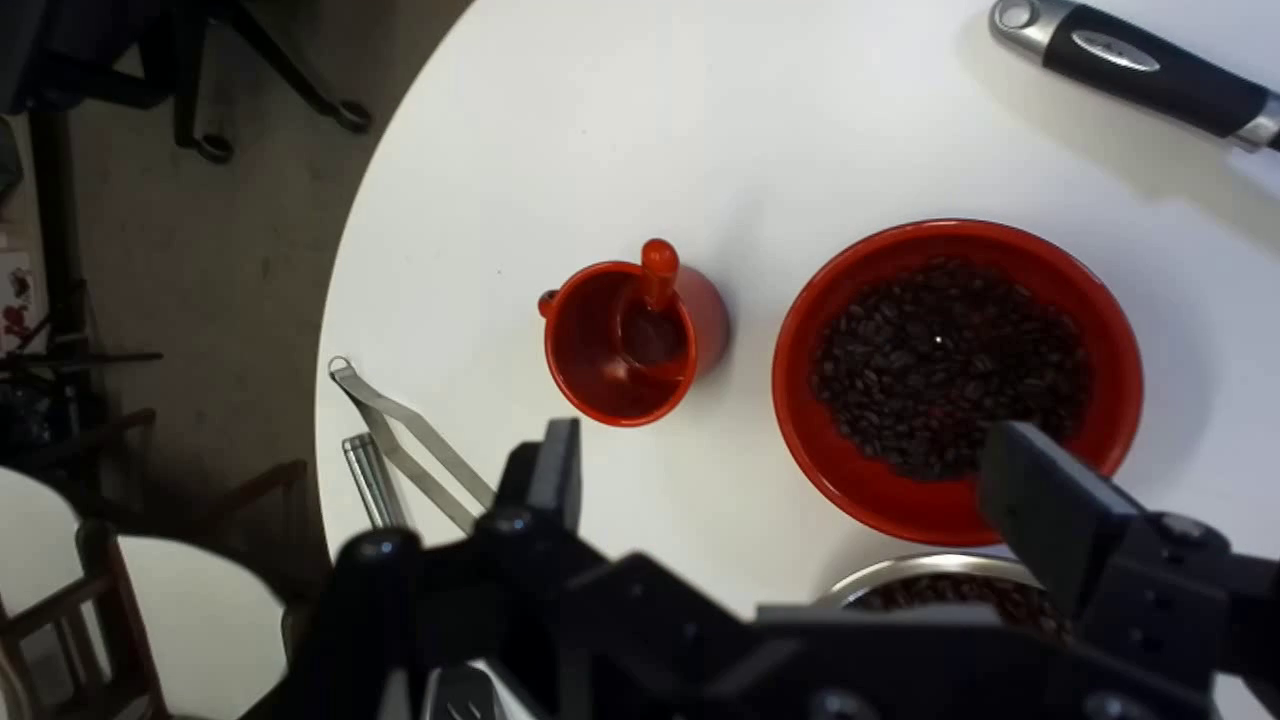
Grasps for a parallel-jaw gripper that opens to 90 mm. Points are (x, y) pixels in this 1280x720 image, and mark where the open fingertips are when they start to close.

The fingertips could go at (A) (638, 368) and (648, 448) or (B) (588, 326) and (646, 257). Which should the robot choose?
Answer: A

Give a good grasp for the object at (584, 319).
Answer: [[602, 250], [728, 350]]

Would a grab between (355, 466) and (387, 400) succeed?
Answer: Yes

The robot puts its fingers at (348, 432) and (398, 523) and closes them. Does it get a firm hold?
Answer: Yes

